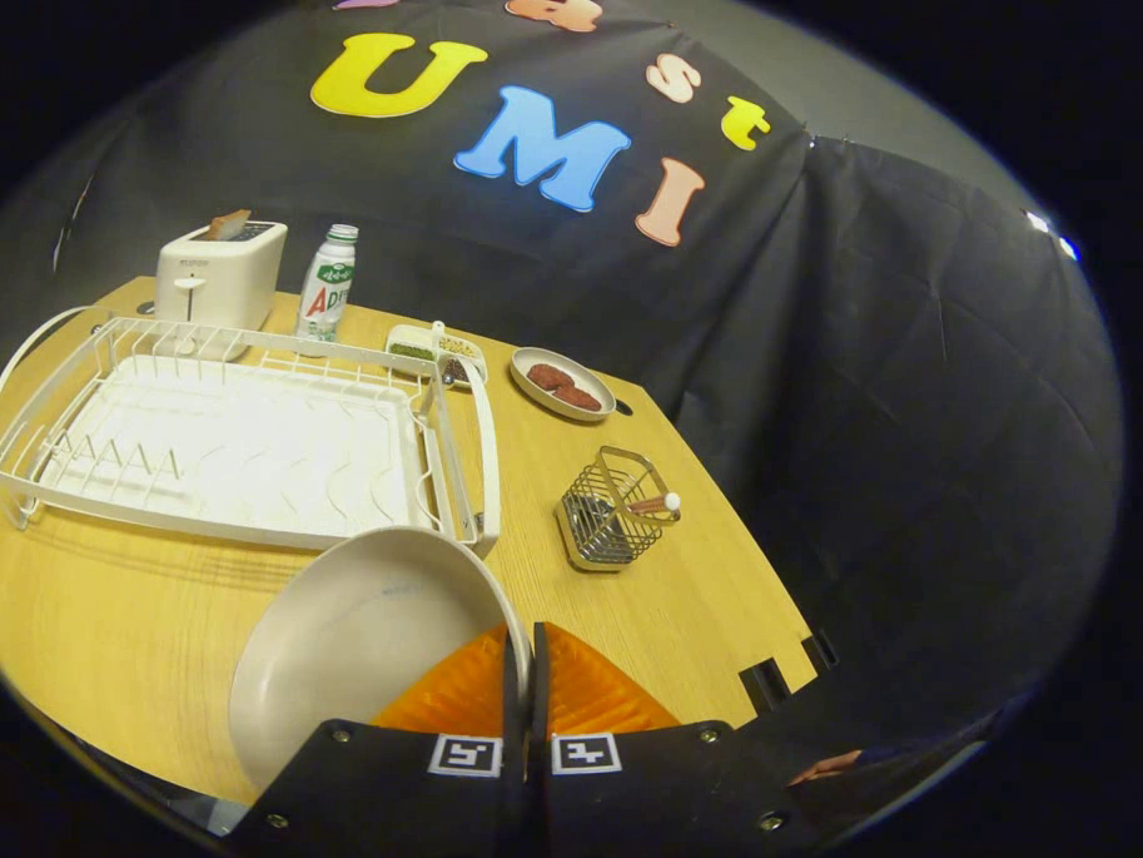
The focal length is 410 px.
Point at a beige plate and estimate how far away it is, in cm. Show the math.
Location: (528, 355)
Endpoints: (511, 360), (612, 410)
Span in pixels = sqrt((612 - 511)**2 + (410 - 360)**2) = 113 px
Physical span ~ 20.6 cm
Depth = focal length * physical span / span in pixels = 410 * 20.6 / 113 = 74.7 cm
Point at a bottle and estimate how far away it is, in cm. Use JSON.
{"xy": [328, 277], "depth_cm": 36.8}
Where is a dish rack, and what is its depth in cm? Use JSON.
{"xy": [212, 430], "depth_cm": 30.5}
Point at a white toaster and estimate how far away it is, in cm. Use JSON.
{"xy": [217, 273], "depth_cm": 27.5}
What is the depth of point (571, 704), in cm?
8.5
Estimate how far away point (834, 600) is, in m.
0.722
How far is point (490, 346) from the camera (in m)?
0.770
